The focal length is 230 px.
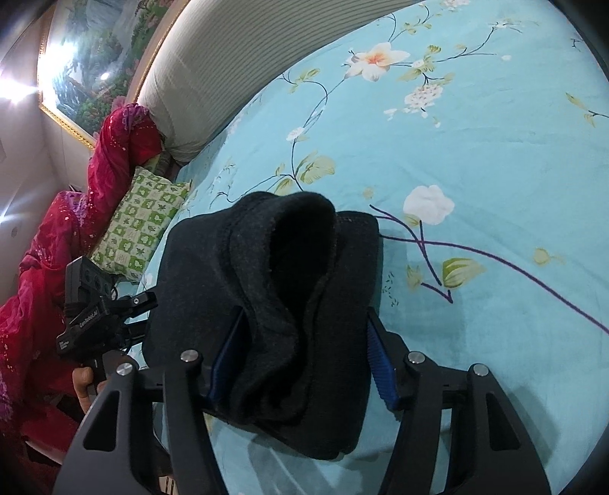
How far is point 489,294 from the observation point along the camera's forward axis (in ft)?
0.241

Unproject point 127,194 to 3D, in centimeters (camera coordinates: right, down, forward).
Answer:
(-53.9, -17.4, 55.5)

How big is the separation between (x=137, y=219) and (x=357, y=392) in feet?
2.198

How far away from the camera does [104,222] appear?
502 millimetres

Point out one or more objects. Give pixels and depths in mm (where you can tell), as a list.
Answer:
- red sequined cloth (76, 213)
- green patterned pillow (140, 225): 525 mm
- ribbed cream headboard cushion (213, 76): 410 mm
- pants (289, 304)

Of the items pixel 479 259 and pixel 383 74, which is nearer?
pixel 479 259

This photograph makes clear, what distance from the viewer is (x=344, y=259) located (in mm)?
114

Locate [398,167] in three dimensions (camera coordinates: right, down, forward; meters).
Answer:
(0.064, -0.056, 0.141)

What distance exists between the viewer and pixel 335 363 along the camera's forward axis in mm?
94

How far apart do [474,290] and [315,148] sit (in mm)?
202

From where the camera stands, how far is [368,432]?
0.270ft

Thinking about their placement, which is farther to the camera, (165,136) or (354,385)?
(165,136)

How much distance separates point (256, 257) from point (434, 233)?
0.286 ft

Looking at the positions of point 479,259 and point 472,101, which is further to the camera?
point 472,101

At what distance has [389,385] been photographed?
0.213 feet

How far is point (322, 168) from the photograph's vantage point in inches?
7.88

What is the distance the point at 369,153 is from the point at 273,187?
0.386 feet

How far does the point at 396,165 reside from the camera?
0.142m
